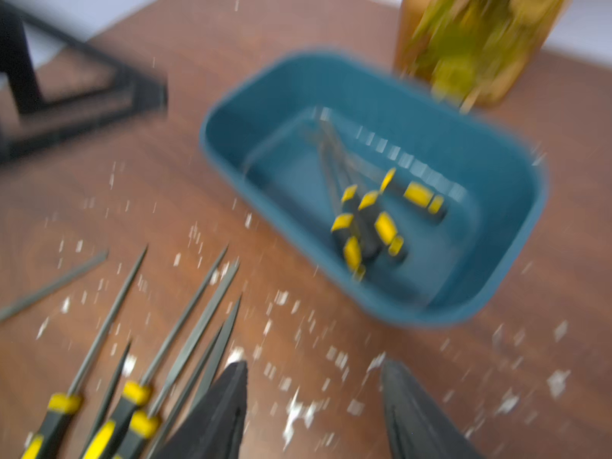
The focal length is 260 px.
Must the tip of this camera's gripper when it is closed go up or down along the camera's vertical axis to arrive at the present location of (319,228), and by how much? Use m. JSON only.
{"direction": "up", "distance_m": 0.052}

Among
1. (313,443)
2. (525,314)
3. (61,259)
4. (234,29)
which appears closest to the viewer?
(313,443)

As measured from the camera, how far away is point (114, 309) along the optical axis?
21.3 cm

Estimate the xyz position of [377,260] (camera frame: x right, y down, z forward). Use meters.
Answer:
(0.060, 0.025, 0.220)

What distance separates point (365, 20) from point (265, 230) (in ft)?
1.248

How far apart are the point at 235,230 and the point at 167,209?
8.1 cm

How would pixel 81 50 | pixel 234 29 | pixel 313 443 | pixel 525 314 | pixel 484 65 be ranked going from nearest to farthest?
pixel 81 50
pixel 313 443
pixel 525 314
pixel 484 65
pixel 234 29

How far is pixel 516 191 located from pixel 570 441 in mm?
148

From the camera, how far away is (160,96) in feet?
0.416

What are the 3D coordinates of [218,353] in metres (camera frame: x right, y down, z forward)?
(-0.066, 0.088, 0.193)

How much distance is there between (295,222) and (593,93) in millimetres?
369

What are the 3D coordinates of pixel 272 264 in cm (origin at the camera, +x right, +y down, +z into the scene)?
(-2.9, 2.9, 22.6)

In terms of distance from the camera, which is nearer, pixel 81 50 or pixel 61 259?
pixel 81 50

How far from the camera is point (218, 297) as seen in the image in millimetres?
213

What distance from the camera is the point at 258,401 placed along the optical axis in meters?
0.178

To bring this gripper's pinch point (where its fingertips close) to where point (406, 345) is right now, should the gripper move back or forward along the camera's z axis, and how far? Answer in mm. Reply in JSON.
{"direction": "forward", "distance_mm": 95}

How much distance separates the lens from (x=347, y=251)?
0.214 m

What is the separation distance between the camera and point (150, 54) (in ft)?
1.370

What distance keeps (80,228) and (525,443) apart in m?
0.400

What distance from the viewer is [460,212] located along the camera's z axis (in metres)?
0.233

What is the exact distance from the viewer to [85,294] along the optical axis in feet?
0.733

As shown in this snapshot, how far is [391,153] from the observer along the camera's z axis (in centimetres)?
26.9

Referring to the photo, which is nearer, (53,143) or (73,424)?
(53,143)

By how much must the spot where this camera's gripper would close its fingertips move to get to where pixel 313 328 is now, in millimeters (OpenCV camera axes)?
(8, 20, 104)

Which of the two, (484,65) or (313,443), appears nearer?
(313,443)

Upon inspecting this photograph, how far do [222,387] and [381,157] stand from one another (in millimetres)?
246

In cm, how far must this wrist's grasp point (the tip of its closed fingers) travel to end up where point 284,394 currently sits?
10.3
